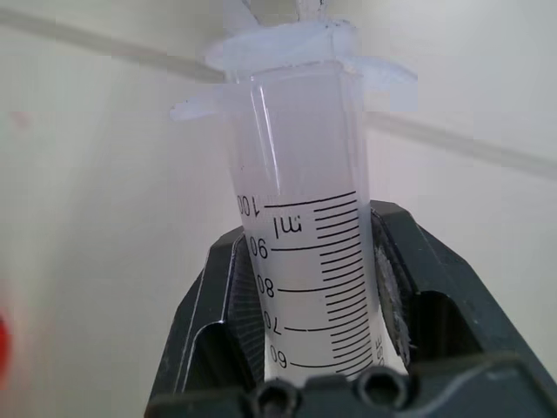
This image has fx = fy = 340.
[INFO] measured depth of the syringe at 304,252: 3.0 in
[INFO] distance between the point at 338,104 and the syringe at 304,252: 1.3 in
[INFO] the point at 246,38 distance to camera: 2.8 in
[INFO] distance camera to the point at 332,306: 3.1 in
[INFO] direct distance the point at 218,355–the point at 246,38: 2.5 in
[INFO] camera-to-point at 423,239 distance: 2.7 in
